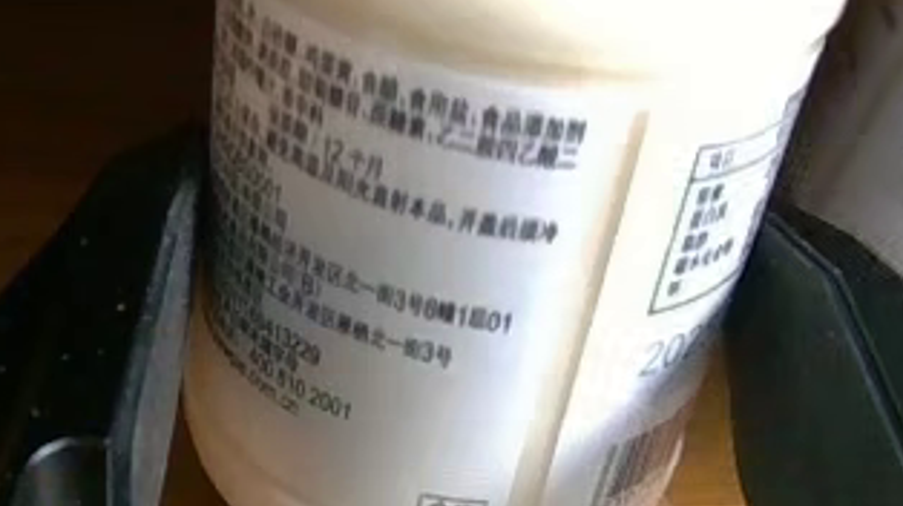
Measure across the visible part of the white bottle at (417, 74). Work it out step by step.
True span ≈ 4.3 cm
Endpoints: (216, 42), (787, 133)
Span in the image = √((787 - 216)² + (133 - 42)²) = 578 px
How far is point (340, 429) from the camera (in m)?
0.090
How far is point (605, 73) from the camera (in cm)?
7.2
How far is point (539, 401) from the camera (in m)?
0.086
